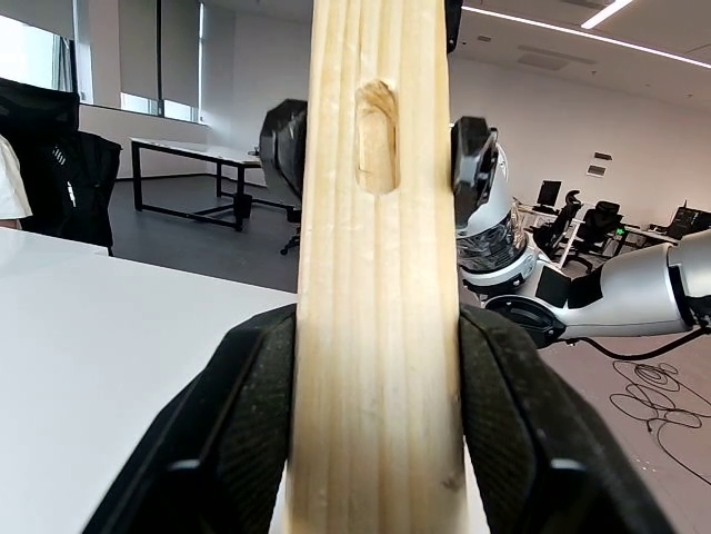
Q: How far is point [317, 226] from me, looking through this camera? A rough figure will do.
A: about 9 cm
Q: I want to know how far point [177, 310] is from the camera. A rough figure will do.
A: about 52 cm
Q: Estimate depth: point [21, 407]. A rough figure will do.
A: about 32 cm
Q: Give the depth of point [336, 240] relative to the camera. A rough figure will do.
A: about 9 cm
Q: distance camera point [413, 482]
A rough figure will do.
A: about 8 cm
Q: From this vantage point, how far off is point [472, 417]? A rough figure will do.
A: about 8 cm
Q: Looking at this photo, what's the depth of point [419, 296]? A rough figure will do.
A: about 8 cm
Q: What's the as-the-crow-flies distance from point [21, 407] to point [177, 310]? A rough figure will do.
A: about 22 cm
